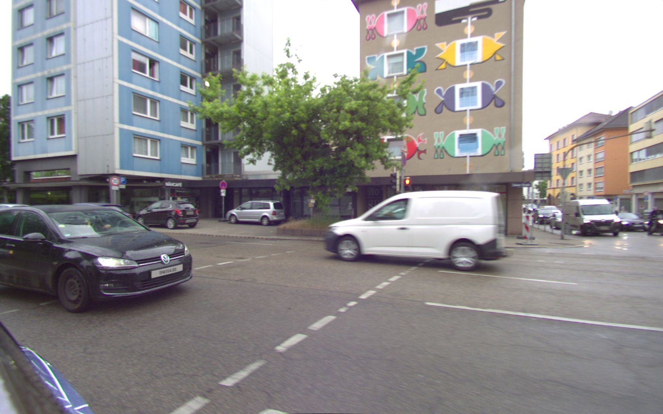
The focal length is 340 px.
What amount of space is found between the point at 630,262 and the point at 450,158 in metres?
13.3

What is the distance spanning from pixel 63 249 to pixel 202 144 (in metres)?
25.4

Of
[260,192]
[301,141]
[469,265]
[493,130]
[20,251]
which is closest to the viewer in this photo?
[20,251]

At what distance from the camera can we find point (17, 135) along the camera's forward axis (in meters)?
25.8

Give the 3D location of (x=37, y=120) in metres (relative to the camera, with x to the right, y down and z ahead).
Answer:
(-20.77, -5.94, 24.78)

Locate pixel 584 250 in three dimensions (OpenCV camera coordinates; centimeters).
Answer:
(952, 163, 1273)

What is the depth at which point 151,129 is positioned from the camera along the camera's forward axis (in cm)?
2439

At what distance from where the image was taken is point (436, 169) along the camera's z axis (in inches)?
875

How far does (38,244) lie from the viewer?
507 centimetres

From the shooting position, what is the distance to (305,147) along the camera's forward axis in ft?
55.1

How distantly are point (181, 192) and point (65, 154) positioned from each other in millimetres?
8540

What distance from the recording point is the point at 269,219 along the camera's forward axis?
75.9 feet

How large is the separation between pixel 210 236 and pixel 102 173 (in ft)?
33.3

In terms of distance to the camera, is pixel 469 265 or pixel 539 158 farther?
pixel 539 158

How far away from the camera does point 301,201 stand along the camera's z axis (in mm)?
26444

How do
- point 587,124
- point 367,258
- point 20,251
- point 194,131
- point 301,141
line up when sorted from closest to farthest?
point 20,251, point 367,258, point 301,141, point 194,131, point 587,124

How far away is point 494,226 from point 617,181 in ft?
242

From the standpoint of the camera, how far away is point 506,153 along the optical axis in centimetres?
2062

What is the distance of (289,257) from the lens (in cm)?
924

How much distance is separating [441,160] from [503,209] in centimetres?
1550

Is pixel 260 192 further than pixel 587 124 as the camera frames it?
No

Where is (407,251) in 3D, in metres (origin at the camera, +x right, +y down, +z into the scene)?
(1.89, 1.04, 8.08)

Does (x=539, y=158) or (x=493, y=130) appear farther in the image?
(x=539, y=158)
